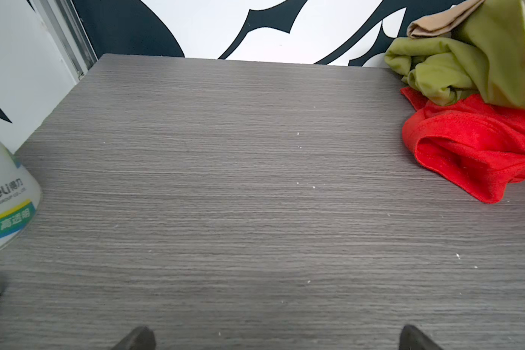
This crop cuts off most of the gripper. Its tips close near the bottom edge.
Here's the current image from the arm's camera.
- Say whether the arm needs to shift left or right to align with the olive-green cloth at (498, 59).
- From what I can see, right.
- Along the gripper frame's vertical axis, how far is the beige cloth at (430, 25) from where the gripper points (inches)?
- Go 4.9 inches up.
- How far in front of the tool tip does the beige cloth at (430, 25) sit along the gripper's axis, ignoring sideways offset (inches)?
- 11.3 inches.
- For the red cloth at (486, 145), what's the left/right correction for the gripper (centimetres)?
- It's 19.5 centimetres right.
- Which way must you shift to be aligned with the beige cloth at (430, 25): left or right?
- Right, judging by the image.
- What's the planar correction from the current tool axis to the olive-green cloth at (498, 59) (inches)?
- Move 7.9 inches right and 3.6 inches up.
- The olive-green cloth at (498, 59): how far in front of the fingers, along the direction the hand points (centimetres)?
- Roughly 18.4 centimetres ahead of the tips.
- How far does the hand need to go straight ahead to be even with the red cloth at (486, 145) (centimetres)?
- Estimated 15.9 centimetres.
